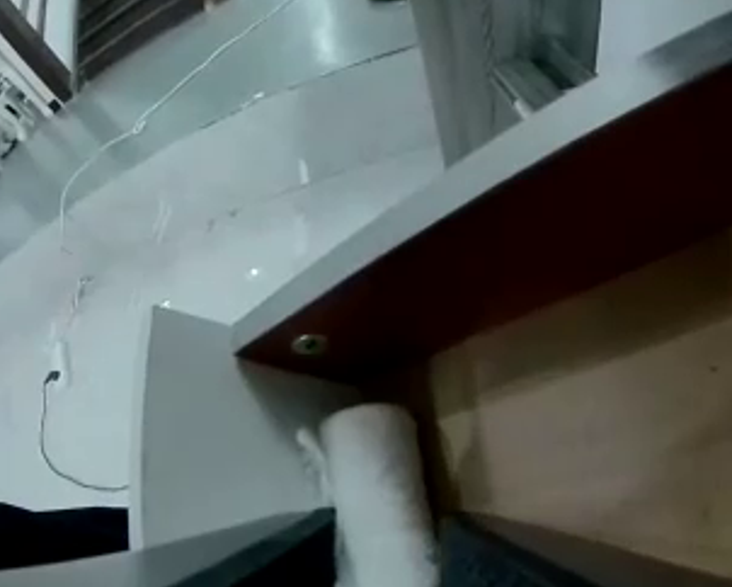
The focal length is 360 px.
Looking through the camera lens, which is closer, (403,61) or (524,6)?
(524,6)

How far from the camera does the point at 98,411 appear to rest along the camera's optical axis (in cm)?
90.2

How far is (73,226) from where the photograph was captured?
3.499 feet

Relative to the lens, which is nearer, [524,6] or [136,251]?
[524,6]

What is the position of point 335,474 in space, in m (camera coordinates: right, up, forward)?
(-0.010, -0.057, 0.108)

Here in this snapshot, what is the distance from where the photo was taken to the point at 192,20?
189.5 cm

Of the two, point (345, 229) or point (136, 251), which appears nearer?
point (345, 229)

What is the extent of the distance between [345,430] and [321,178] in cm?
105.5

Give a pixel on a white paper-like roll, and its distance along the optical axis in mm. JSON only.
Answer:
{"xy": [386, 539], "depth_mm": 95}

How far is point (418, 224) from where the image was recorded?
2.96 inches

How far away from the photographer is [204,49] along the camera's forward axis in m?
1.37

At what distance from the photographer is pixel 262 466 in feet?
0.34

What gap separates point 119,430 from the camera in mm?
845

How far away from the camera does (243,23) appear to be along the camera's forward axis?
1.42m

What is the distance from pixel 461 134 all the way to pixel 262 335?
0.80m

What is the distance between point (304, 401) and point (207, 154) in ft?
3.38

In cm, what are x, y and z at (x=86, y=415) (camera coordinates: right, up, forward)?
(-83.7, -34.0, 90.8)

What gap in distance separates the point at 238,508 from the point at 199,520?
1.3 cm
